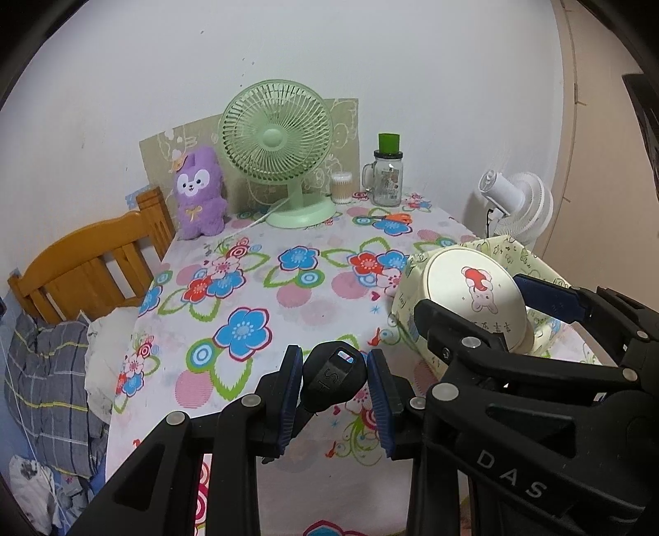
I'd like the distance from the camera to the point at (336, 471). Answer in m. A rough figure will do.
0.19 m

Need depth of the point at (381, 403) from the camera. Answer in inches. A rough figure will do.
3 in

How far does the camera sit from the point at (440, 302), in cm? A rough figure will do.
12 cm

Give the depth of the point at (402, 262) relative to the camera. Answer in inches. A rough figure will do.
17 in

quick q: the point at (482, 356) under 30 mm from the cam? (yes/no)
No

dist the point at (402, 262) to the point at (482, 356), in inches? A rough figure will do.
15 in

